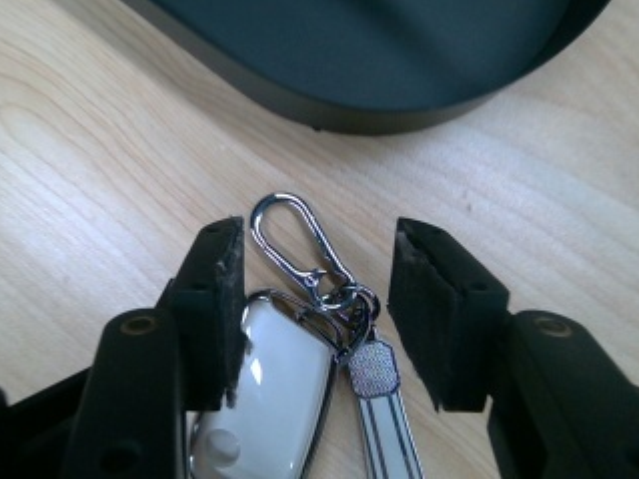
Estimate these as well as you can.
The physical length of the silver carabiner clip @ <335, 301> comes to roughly 5 centimetres.
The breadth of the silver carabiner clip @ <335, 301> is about 2 centimetres.
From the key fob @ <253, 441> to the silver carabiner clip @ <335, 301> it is 5 centimetres.
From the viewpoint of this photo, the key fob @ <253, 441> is 14 centimetres away.
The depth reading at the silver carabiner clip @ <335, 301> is 15 centimetres.
